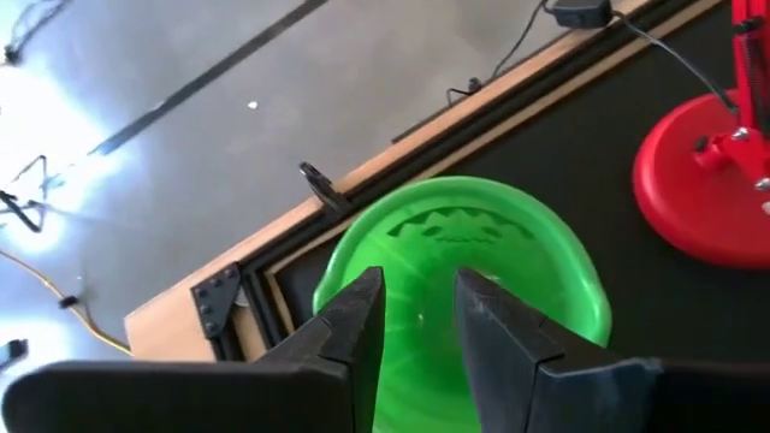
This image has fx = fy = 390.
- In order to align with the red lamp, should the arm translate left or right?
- right
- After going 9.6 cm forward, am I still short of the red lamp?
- yes
